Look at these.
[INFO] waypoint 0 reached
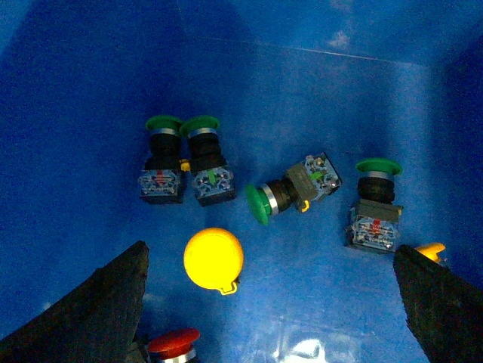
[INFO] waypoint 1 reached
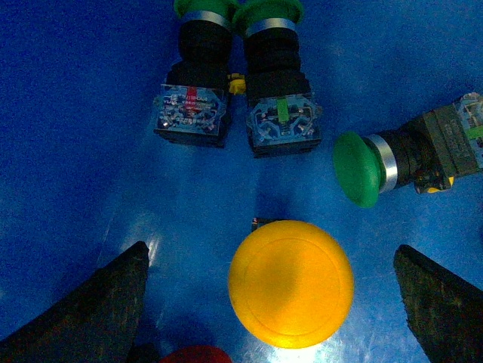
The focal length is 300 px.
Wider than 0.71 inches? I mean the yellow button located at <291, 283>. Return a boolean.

True

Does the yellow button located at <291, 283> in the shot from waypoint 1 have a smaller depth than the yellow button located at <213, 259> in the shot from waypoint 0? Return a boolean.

True

